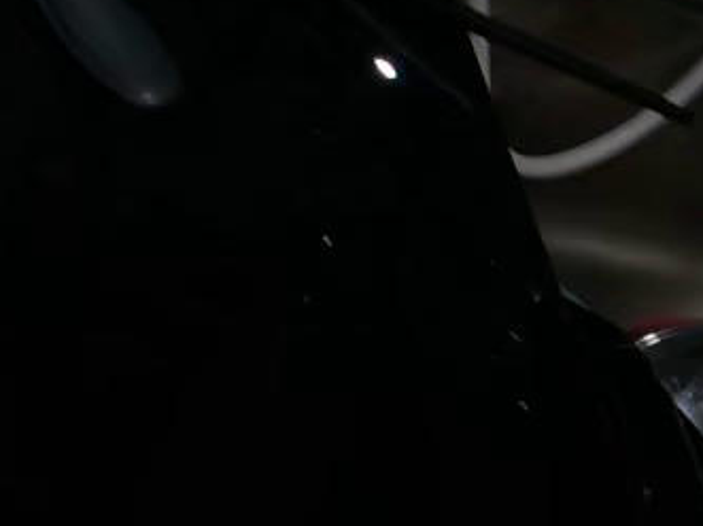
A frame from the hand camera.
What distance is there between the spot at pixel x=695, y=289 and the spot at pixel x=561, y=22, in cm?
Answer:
31.5 cm
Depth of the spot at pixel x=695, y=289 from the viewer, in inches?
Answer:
25.6 in
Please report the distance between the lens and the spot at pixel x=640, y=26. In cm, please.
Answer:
43.5 cm
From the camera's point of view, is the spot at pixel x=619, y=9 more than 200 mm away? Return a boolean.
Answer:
true
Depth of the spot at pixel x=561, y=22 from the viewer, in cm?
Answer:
41.8 cm
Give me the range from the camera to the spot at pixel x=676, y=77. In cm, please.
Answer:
47.7 cm
